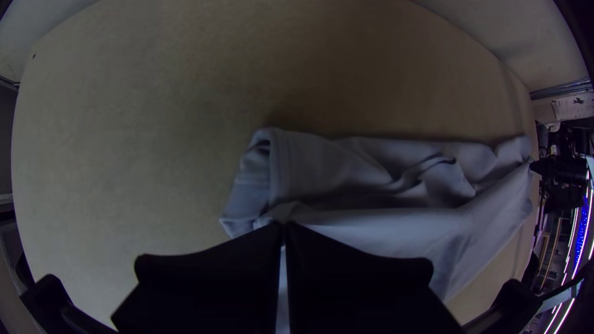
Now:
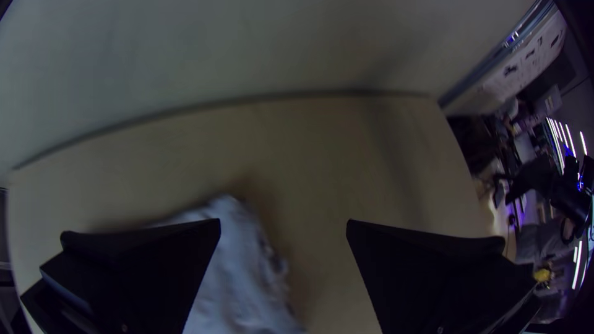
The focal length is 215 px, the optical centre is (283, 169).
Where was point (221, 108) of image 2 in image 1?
[438, 21]
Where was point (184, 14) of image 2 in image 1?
out of view
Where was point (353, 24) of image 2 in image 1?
out of view
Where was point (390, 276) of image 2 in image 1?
on the gripper
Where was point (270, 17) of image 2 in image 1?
out of view
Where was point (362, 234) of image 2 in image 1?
on the gripper
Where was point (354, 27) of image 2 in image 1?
out of view
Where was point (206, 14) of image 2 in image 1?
out of view
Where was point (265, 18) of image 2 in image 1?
out of view
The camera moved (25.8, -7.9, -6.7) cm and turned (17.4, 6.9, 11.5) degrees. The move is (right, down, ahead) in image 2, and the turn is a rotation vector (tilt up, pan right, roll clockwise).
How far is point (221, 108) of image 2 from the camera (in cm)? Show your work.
Same point in image 1: (438, 21)
Lens distortion: too large to triangulate
Depth by eye ~ 34.0 cm
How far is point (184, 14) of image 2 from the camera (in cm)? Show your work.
Same point in image 1: out of view, so can't triangulate
Depth by eye ~ 17.7 cm
